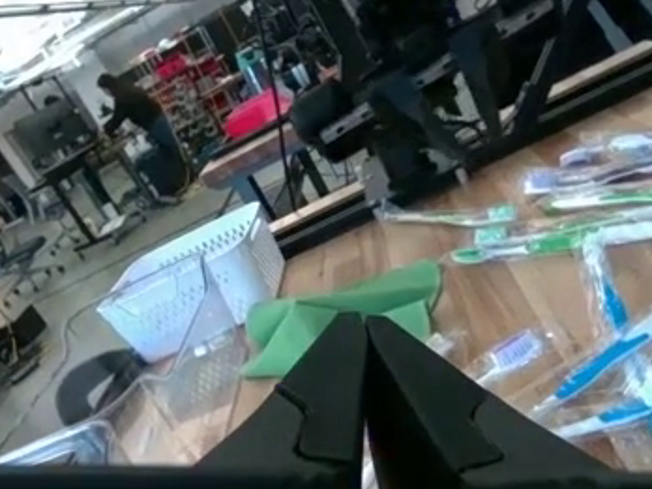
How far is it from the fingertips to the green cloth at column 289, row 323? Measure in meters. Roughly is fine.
0.44 metres
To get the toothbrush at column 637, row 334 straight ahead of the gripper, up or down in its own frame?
down
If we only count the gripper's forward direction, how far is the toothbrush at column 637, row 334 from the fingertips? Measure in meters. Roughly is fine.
0.22 metres
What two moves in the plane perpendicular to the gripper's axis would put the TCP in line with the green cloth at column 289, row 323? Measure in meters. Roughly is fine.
0.03 metres left; 0.19 metres down
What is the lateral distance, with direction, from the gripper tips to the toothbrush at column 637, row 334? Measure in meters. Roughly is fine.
0.18 metres right
